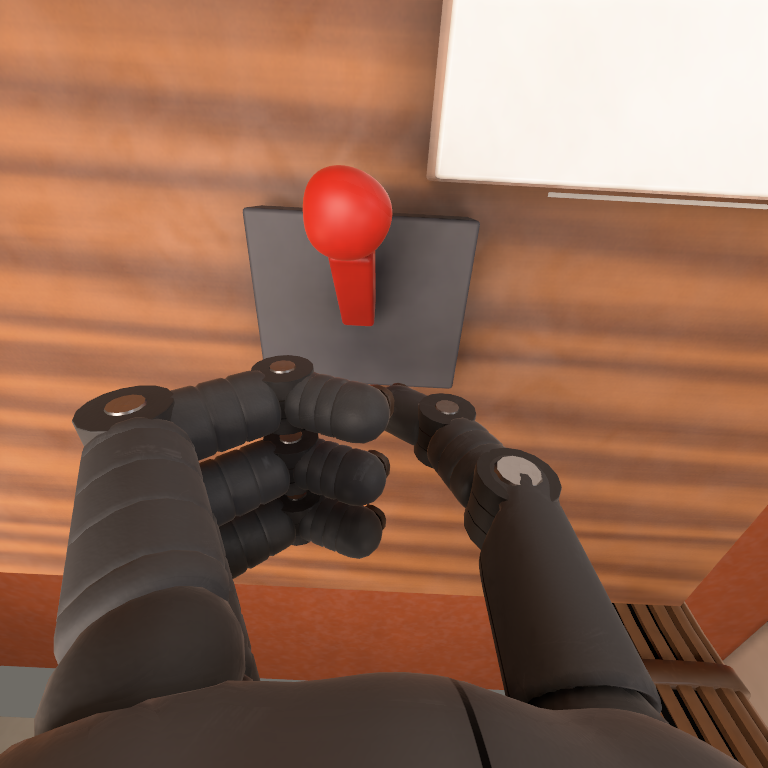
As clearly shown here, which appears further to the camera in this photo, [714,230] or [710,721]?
[710,721]

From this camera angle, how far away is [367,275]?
129 mm

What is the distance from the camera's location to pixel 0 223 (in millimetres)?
185

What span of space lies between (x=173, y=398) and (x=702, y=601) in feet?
8.624

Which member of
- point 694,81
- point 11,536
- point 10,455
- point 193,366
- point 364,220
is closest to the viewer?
point 364,220

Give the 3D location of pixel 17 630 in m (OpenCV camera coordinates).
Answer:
(-2.200, 1.480, 2.065)

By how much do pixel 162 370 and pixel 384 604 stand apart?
6.592 ft

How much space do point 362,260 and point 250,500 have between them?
85mm

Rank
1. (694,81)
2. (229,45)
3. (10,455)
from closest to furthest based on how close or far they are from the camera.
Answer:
1. (694,81)
2. (229,45)
3. (10,455)

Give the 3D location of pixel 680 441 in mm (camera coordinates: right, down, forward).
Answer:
(213, 41, 247)

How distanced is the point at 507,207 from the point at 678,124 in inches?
2.65

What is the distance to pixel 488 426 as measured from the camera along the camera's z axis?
244mm

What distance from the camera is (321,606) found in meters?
1.864

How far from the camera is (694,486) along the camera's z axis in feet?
0.881

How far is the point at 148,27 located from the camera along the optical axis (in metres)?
0.146

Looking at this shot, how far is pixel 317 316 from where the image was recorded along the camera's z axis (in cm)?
18.1

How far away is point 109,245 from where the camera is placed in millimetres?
190

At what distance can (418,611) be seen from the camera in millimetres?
1867

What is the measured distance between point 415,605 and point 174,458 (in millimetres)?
2139

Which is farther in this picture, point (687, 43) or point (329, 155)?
point (329, 155)

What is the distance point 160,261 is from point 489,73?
0.182 metres

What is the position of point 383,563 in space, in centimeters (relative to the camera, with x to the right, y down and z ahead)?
(0.0, 17.0, 32.5)

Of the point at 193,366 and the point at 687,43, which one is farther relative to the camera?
the point at 193,366
